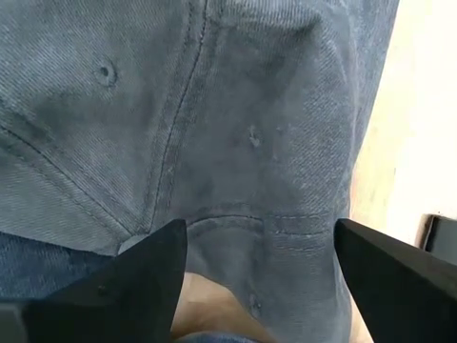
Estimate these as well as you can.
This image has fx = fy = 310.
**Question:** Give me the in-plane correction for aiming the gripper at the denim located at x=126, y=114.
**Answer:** left: 4 cm; up: 4 cm

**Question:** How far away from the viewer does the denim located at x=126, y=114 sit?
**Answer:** 10 cm

